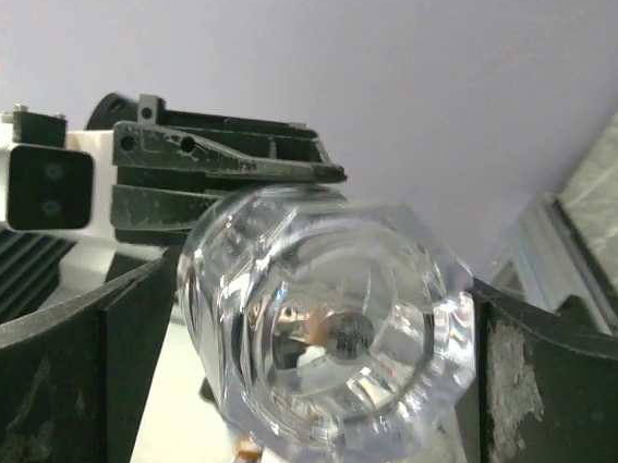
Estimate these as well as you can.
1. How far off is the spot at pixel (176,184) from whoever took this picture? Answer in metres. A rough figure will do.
about 0.21 metres
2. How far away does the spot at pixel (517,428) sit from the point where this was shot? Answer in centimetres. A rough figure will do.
about 9 centimetres
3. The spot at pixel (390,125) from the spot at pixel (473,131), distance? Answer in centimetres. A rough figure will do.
about 12 centimetres
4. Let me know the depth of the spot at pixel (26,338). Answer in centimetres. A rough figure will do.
about 8 centimetres
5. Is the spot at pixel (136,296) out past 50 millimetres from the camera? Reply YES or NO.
YES
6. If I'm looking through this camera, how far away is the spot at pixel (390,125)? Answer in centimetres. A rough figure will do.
about 60 centimetres
